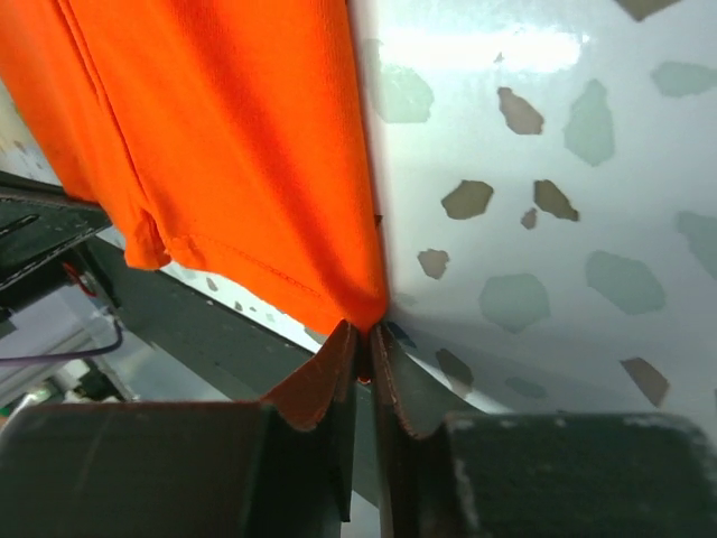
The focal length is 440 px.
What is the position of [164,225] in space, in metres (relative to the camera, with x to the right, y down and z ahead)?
(-0.086, -0.021, 0.186)

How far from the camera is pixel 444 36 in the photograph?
0.078 m

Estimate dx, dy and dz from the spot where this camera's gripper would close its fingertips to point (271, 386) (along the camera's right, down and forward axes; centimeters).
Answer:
(-5.4, 4.5, 10.4)

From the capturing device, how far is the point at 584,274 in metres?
0.088

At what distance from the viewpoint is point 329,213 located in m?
0.122

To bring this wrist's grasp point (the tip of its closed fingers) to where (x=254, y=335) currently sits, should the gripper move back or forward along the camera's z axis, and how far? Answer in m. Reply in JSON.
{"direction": "forward", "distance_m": 0.078}

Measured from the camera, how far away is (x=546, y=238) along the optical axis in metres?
0.089

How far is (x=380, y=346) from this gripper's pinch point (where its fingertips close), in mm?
31

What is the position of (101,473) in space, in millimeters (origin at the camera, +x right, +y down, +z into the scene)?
(-19, 14, 31)

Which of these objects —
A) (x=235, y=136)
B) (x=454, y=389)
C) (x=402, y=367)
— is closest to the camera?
(x=402, y=367)

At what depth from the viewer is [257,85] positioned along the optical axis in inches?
4.33

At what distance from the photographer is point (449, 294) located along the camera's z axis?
118 millimetres

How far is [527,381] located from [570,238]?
48mm

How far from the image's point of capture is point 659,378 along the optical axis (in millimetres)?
91

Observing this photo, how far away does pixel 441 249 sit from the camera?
11.0cm

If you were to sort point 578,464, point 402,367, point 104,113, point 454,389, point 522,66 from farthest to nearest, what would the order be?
point 104,113 > point 454,389 > point 402,367 > point 522,66 > point 578,464

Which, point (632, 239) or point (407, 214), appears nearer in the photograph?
point (632, 239)

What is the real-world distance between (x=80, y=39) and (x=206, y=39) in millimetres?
71

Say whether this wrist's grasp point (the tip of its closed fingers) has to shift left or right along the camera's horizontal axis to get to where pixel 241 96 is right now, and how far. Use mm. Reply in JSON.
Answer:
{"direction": "left", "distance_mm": 31}

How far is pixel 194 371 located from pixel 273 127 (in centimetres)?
29.5

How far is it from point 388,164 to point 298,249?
0.143 ft

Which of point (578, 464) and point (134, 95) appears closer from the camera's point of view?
point (578, 464)

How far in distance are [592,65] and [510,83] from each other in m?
0.013

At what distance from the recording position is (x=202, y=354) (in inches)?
12.31

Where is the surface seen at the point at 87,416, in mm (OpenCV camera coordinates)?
(-21, 11, 33)

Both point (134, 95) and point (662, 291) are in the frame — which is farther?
point (134, 95)
